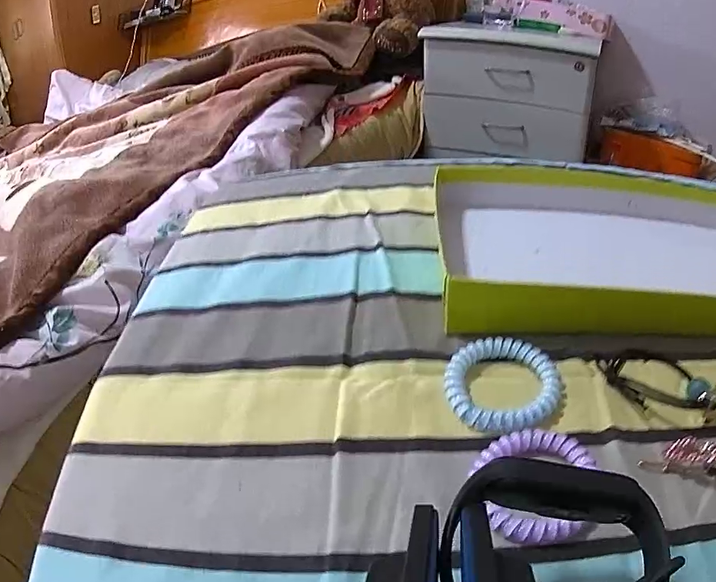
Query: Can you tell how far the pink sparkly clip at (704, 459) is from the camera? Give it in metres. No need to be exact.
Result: 0.15 m
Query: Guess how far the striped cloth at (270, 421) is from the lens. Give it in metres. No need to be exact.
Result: 0.20 m
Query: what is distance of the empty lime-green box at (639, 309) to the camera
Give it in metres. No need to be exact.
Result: 0.21 m
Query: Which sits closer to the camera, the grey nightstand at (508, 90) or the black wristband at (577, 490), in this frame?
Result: the black wristband
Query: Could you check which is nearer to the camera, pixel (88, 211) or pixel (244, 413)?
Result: pixel (244, 413)
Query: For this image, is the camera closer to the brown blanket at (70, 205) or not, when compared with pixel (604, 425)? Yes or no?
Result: no
